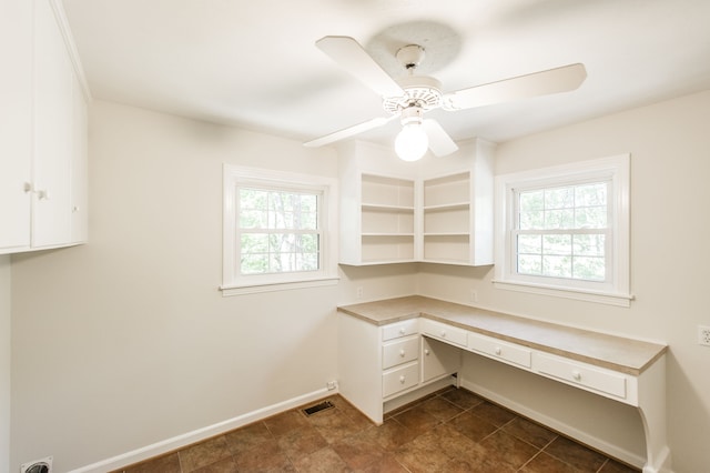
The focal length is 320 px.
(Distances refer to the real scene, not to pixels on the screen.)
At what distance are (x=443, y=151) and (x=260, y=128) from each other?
151 cm

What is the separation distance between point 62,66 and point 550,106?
2717mm

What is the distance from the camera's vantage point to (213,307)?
2496 mm

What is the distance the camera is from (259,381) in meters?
2.69

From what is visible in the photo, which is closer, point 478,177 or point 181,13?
point 181,13

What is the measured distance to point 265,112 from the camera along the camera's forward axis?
2.29 m

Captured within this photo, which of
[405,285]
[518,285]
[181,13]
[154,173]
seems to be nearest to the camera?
[181,13]

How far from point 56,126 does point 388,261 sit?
2483 millimetres

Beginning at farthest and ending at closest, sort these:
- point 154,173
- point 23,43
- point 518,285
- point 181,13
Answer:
point 518,285
point 154,173
point 181,13
point 23,43

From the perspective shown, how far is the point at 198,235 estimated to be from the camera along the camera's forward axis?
2438 mm

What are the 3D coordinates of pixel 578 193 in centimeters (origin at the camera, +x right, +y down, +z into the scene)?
(180, -34, 255)

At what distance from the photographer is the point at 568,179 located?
2547 millimetres

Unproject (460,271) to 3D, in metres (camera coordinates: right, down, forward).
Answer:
(1.09, 0.36, 3.25)

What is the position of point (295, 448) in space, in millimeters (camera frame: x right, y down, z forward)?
(-438, 1559, 2336)

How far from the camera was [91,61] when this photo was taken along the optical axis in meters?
1.63

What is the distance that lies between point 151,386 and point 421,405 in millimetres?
2221

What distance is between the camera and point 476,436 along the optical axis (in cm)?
247

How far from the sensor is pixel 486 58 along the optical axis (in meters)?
1.58

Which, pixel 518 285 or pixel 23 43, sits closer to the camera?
pixel 23 43

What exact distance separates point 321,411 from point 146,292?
1.74 m

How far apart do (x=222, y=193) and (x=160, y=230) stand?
521mm

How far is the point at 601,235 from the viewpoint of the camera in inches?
95.2

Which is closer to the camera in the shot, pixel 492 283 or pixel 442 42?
pixel 442 42
